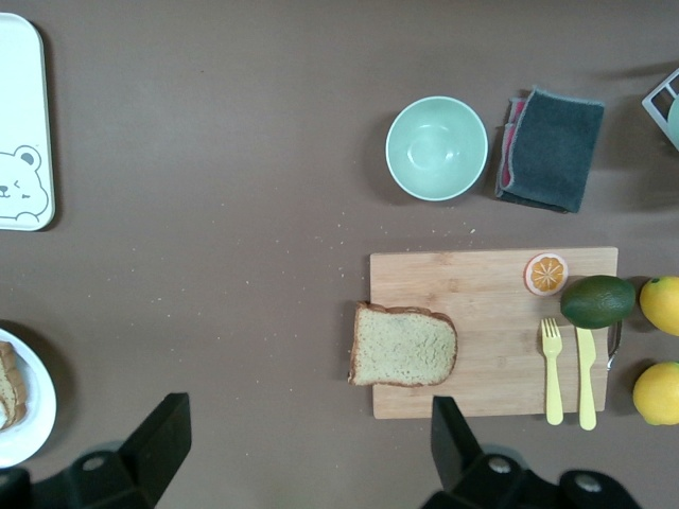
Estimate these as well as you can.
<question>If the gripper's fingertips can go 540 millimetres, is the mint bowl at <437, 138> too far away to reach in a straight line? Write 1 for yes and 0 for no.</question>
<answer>0</answer>
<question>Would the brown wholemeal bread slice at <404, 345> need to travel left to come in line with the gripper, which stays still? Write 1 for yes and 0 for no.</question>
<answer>1</answer>
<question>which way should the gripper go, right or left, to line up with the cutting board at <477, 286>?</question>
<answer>right</answer>
